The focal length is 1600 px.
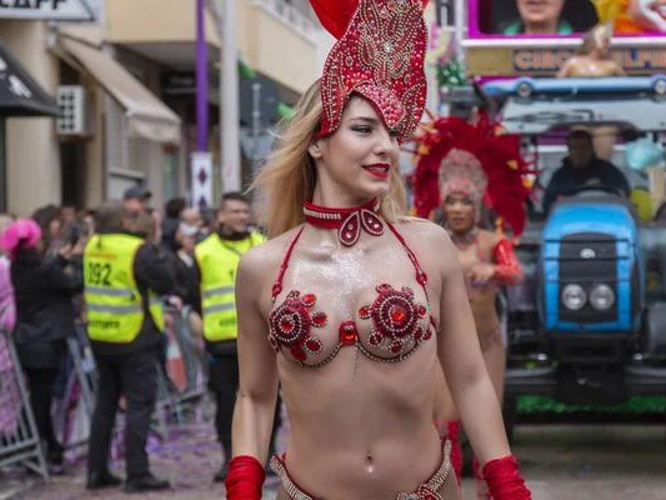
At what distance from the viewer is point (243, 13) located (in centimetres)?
3165

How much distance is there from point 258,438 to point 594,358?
646 cm

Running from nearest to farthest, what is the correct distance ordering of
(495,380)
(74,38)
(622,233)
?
(495,380) < (622,233) < (74,38)

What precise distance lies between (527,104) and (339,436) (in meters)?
7.50

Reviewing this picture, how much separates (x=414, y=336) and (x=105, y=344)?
666 cm

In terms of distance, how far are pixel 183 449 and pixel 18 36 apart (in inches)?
416

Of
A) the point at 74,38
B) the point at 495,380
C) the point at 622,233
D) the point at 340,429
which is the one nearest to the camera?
the point at 340,429

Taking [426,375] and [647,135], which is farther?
[647,135]

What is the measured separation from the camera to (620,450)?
12.1 meters

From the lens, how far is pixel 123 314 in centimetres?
1055

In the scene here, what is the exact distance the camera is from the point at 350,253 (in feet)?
14.0

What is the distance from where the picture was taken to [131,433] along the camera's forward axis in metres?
10.6

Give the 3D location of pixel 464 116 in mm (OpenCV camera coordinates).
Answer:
(945, -959, 11537)

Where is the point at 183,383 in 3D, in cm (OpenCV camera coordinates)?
(-136, 121, 1457)

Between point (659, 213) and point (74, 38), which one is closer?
point (659, 213)

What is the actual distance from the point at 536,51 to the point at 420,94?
8.75 meters

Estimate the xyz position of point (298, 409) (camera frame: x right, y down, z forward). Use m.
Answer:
(-0.09, 0.42, 4.20)

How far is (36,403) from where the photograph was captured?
11264 mm

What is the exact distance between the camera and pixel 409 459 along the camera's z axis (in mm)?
4132

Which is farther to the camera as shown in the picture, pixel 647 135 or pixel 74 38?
pixel 74 38

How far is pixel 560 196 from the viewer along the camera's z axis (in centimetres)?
1122

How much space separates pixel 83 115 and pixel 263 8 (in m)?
9.81

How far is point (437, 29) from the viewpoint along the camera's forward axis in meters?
15.4
